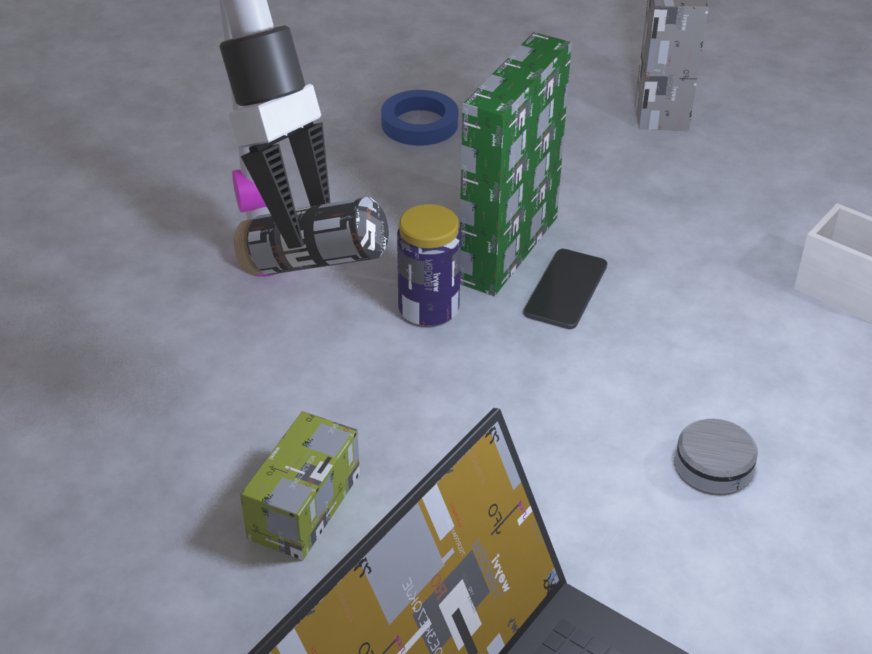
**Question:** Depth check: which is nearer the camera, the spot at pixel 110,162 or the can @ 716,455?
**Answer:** the can @ 716,455

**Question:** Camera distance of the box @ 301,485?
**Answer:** 4.2 ft

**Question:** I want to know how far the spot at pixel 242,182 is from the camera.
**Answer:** 5.1 ft

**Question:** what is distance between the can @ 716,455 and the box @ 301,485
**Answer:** 1.5 ft

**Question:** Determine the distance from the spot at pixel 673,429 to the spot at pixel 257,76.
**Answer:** 2.0 ft

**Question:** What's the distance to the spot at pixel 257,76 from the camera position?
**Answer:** 3.9 ft

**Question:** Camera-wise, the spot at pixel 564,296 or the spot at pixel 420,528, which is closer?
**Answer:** the spot at pixel 420,528

